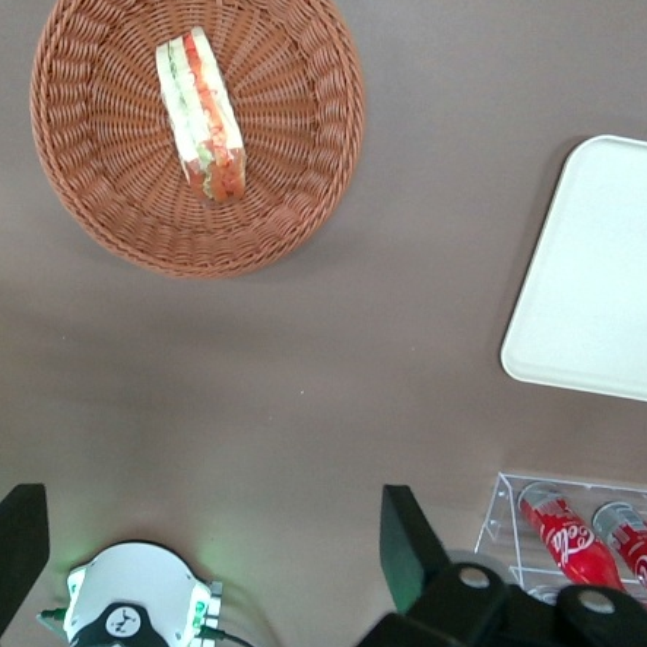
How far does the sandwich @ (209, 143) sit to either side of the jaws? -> 1.0 inches left
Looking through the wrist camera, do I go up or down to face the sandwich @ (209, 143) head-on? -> up
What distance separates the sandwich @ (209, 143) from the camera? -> 17.2 inches
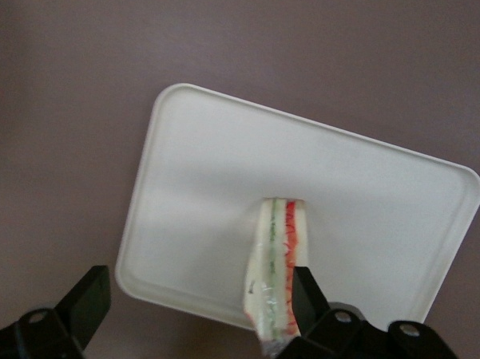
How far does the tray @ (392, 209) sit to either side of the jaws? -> 8.1 inches right
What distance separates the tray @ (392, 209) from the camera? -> 14.0 inches
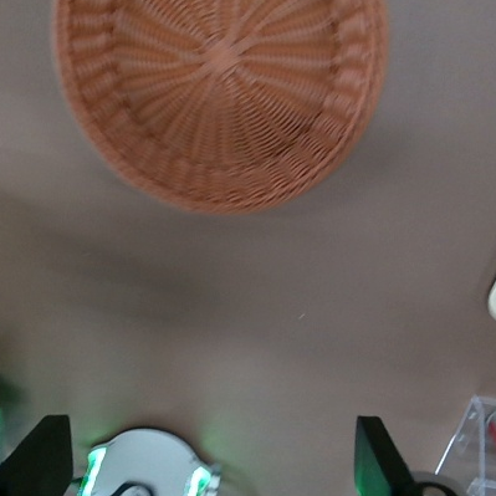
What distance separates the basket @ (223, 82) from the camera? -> 18.7 inches
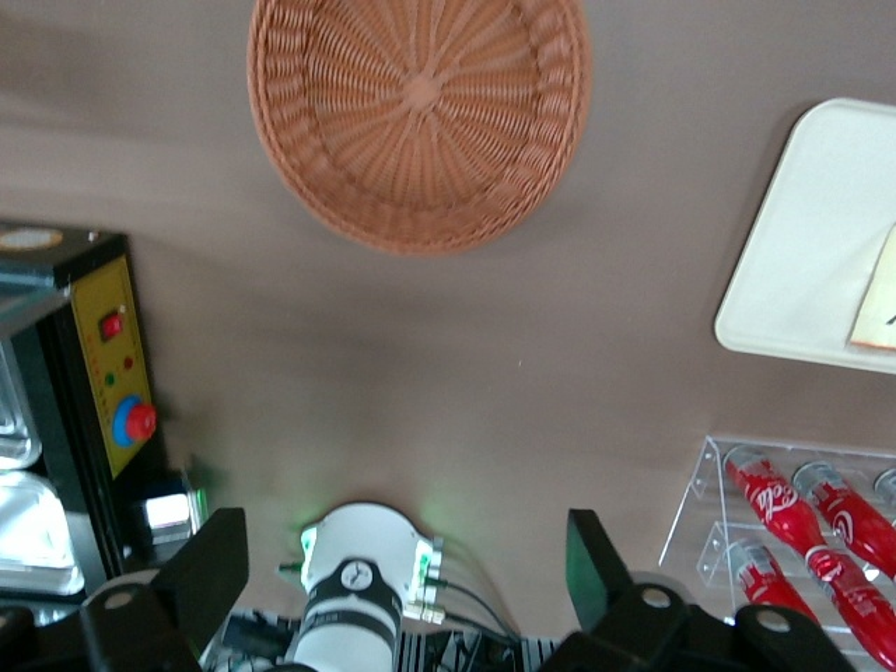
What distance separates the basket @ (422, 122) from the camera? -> 20.4 inches
